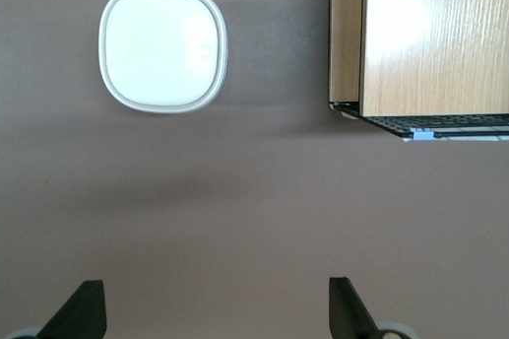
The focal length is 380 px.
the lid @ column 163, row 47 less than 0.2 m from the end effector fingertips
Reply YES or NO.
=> NO.
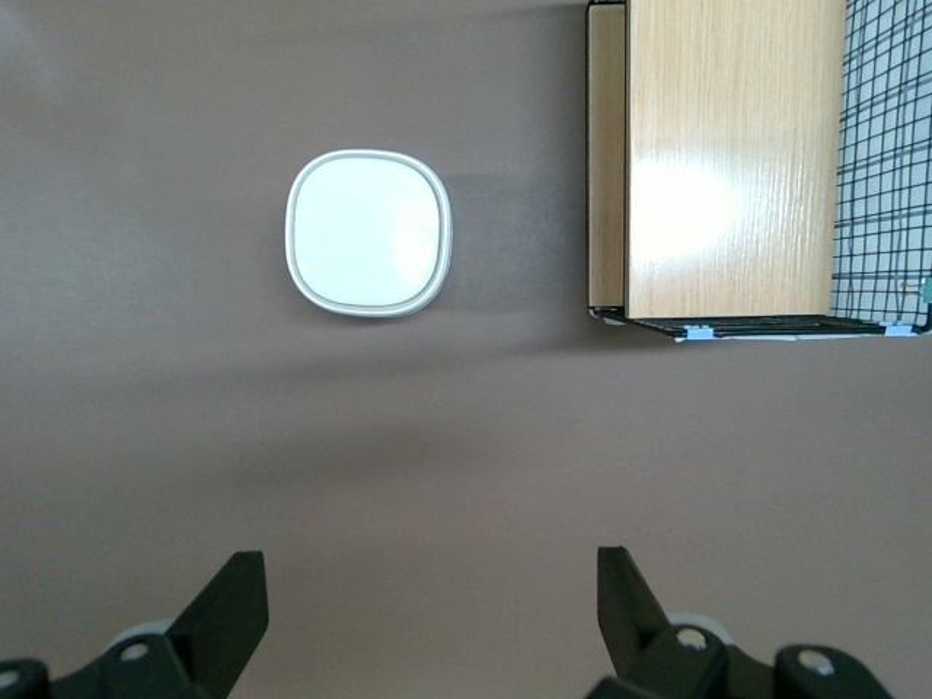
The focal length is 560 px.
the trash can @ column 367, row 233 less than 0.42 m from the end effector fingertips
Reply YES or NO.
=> YES.
